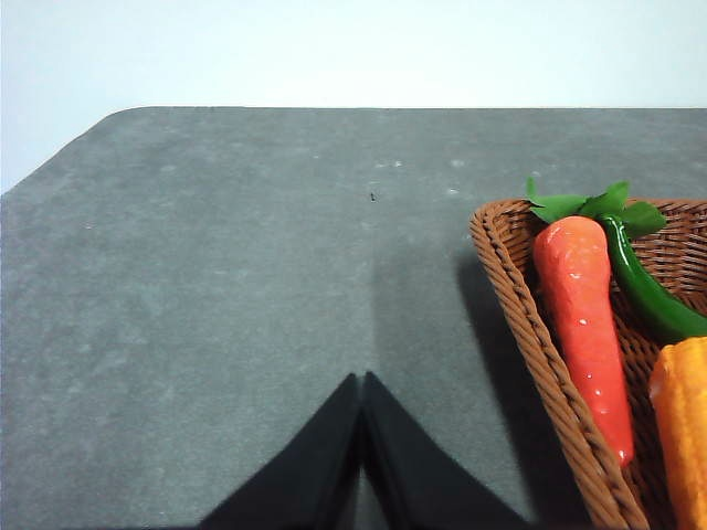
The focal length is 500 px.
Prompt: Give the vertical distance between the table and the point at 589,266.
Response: 6.0 cm

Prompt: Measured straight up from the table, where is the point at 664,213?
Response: 5.8 cm

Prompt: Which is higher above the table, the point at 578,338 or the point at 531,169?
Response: The point at 578,338

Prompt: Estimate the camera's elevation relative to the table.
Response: 21.0 cm

